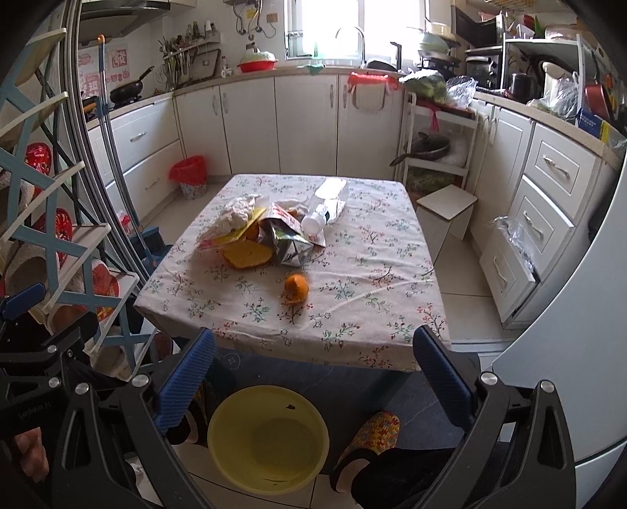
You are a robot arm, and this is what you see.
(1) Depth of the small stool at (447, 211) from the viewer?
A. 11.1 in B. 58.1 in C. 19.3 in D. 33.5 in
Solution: D
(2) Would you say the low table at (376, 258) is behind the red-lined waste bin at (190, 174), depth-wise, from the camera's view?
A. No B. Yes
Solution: A
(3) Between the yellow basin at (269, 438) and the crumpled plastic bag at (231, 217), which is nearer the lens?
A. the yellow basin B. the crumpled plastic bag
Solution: B
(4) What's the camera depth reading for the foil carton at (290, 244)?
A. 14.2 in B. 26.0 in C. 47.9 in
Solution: A
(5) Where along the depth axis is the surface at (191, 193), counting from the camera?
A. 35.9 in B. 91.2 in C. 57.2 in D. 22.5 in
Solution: C
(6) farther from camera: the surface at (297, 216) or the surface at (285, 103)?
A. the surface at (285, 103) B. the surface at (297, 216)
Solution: A
